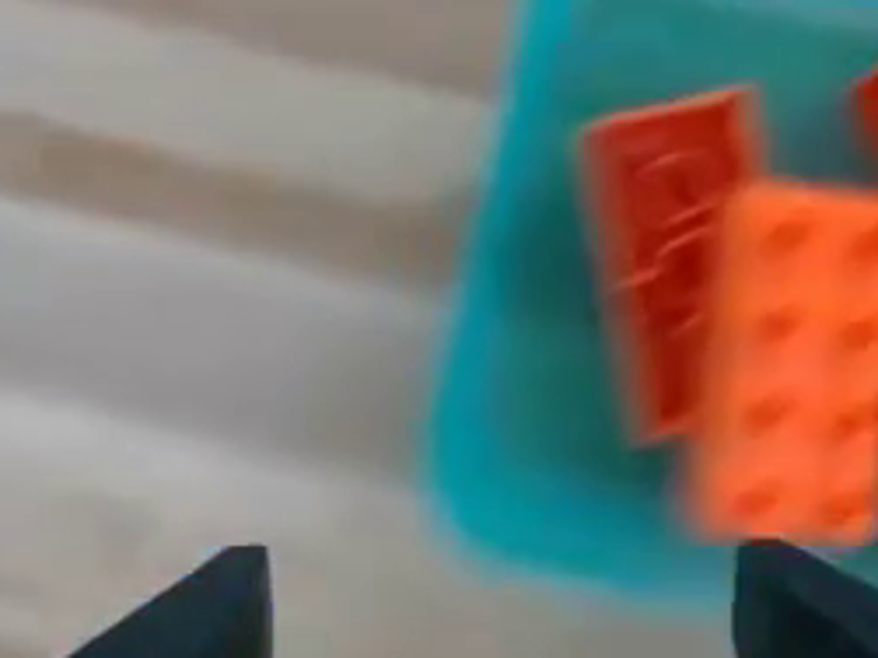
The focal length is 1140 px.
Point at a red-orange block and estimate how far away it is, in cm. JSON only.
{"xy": [673, 152], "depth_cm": 22.1}
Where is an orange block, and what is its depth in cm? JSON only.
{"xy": [802, 362], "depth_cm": 21.0}
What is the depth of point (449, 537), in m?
0.259
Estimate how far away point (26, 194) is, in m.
0.258
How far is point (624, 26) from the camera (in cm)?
24.6
